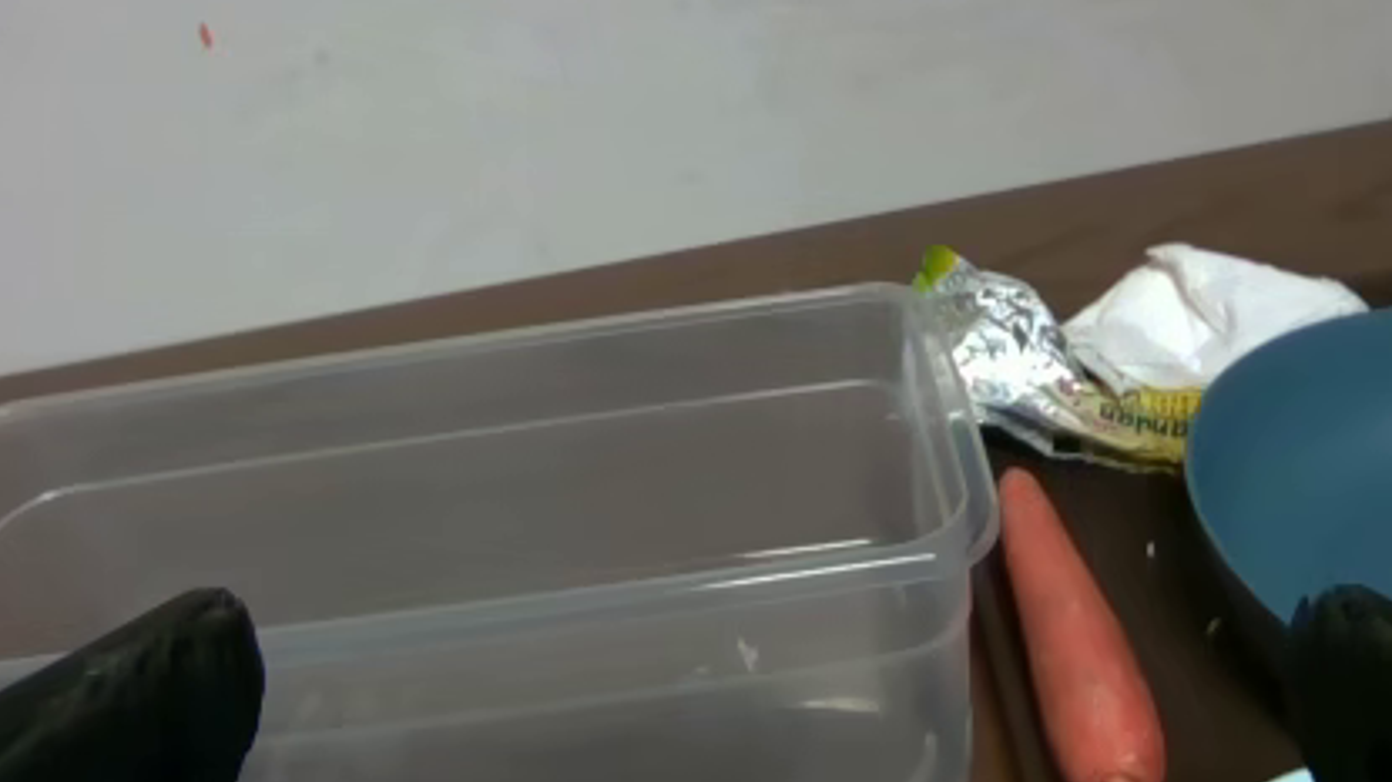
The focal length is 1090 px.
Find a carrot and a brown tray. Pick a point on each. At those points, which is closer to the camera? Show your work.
Carrot: pixel (1088, 676), depth ≈ 28.2 cm
Brown tray: pixel (1125, 511), depth ≈ 37.3 cm
Depths: 28.2 < 37.3
Closer: carrot
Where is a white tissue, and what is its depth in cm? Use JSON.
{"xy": [1199, 307], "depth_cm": 43.5}
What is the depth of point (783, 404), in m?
0.357
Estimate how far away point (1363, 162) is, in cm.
61.4
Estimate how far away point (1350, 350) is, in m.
0.370
